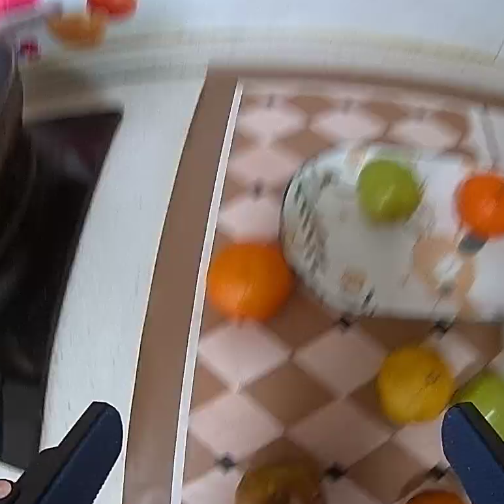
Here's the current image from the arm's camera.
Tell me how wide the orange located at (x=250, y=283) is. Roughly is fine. 63 mm
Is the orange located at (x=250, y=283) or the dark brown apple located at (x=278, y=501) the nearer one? The dark brown apple
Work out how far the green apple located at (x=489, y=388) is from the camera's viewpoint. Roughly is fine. 256 mm
